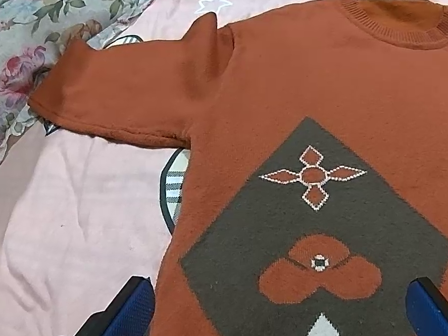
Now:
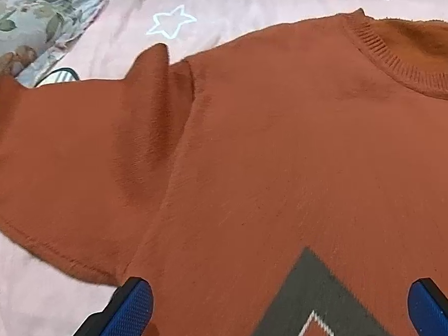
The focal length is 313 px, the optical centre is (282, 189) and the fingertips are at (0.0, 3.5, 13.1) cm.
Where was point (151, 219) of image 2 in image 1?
[207, 108]
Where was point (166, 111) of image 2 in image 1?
[216, 53]
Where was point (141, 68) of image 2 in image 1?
[196, 29]
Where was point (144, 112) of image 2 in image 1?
[201, 52]
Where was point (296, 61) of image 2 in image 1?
[303, 25]
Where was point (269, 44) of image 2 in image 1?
[285, 16]
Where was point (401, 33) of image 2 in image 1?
[379, 7]
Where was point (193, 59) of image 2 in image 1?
[233, 25]
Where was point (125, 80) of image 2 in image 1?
[182, 39]
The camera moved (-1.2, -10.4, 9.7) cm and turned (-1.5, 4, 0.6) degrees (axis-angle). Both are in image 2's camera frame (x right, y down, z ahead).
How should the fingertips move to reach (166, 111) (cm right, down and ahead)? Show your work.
Match in image 1: (216, 53)
Lens distortion: too large to triangulate
Depth ≈ 22.3 cm
Right of the camera ≈ -8.9 cm
Down from the camera ≈ -5.9 cm
Offset = (right, down, depth) - fingertips = (-8.9, -5.9, 22.3) - (0.0, 3.5, 13.1) = (-8.9, -9.4, 9.2) cm
Is that point where the fingertips would close? no
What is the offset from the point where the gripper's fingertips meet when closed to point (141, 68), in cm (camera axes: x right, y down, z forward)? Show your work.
Match in image 1: (196, 29)
Lens distortion: too large to triangulate
Depth ≈ 23.0 cm
Right of the camera ≈ -11.8 cm
Down from the camera ≈ -10.1 cm
Offset = (right, down, depth) - fingertips = (-11.8, -10.1, 23.0) - (0.0, 3.5, 13.1) = (-11.8, -13.6, 9.9) cm
Is that point where the fingertips would close? no
